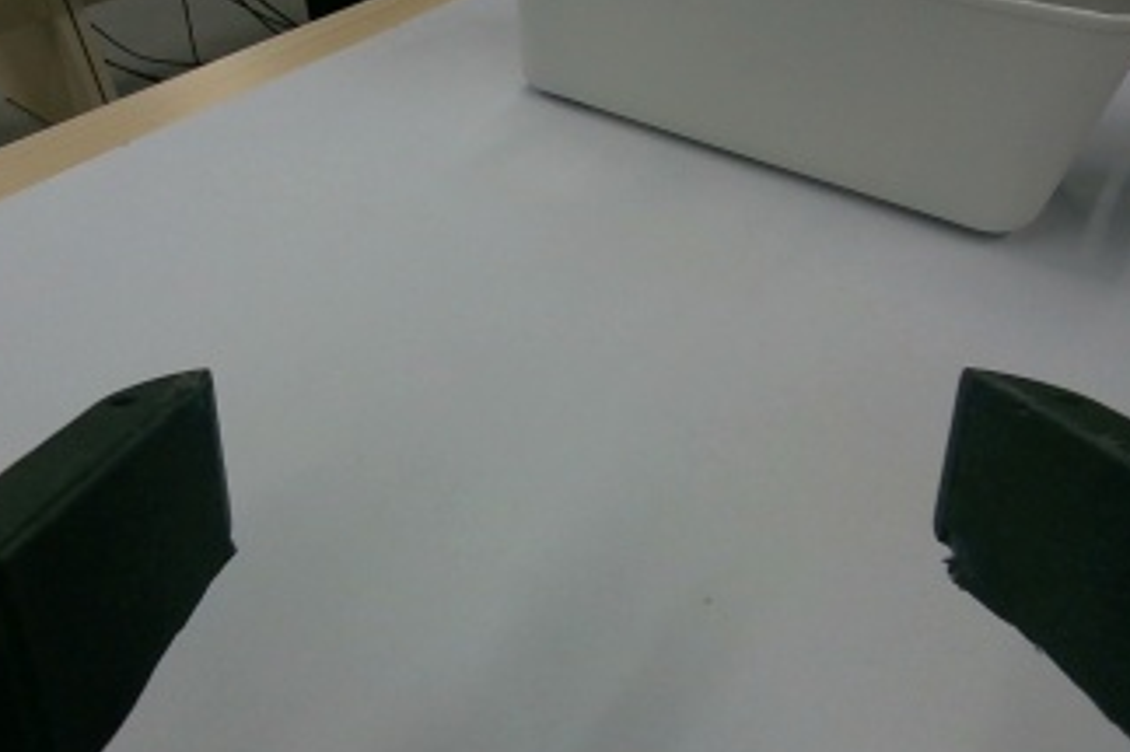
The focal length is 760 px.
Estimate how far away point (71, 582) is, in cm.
6.4
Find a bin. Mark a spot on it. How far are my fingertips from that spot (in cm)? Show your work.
Where the fingertips would meet: pixel (586, 393), depth ~ 11.4 cm
Bin: pixel (830, 82), depth ~ 32.1 cm
Forward = object depth - fingertip depth = 32.1 - 11.4 = 20.7 cm
Right of the fingertips ~ 12.2 cm
Down from the fingertips ~ -11.8 cm
Total distance = sqrt(forward**2 + right**2 + down**2) = sqrt(20.7**2 + 12.2**2 + (-11.8)**2) = 26.8 cm
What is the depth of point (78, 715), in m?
0.065
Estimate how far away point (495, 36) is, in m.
0.499
